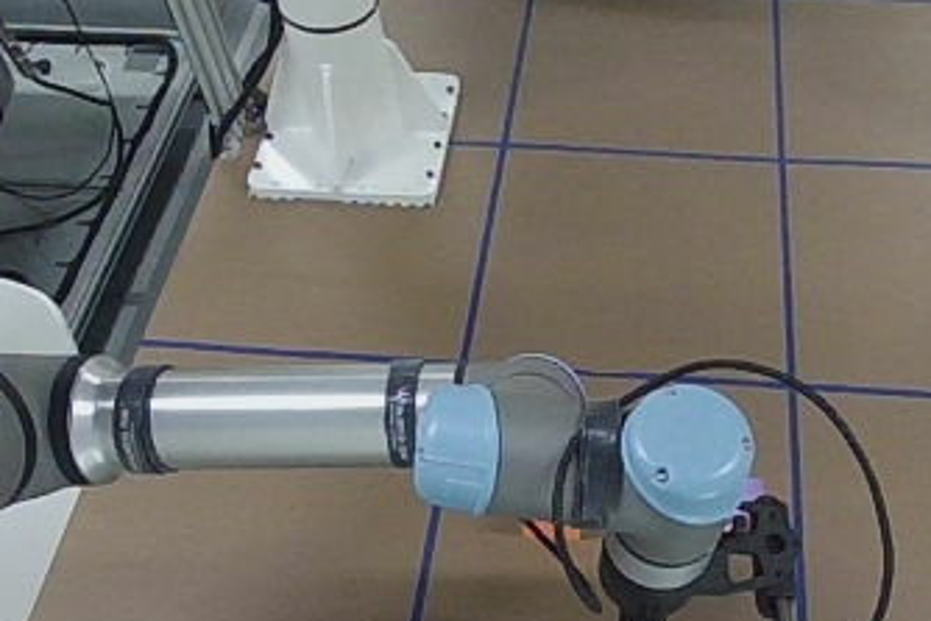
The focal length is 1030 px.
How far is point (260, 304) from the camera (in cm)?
130.6
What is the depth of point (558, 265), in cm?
134.4
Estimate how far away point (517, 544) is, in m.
1.110
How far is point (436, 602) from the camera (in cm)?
107.5
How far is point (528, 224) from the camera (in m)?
1.392
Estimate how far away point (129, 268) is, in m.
2.420
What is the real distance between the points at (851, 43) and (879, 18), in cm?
8.0
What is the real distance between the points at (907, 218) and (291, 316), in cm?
82.7
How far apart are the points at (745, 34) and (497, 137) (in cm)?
45.1
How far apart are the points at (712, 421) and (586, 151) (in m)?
0.974
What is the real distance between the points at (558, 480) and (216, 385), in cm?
28.7
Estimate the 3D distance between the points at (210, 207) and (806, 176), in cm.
82.3
